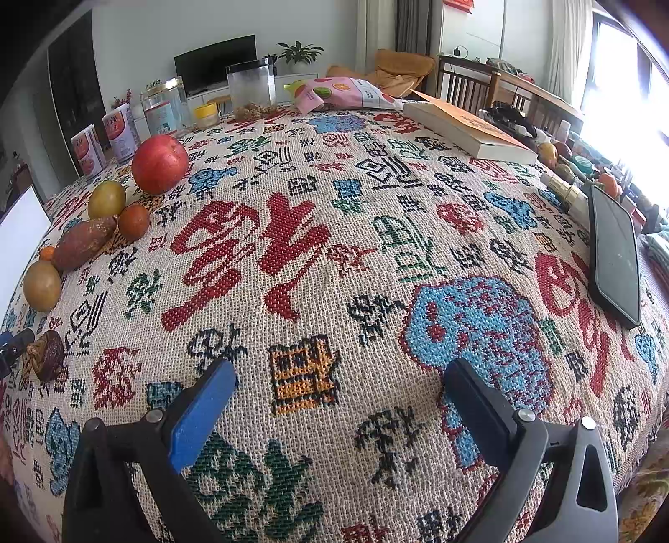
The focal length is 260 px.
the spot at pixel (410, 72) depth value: 147 centimeters
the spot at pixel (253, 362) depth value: 11 centimeters
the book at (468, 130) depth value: 26 centimeters
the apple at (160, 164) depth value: 19 centimeters
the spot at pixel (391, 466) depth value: 9 centimeters
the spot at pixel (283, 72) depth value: 188 centimeters
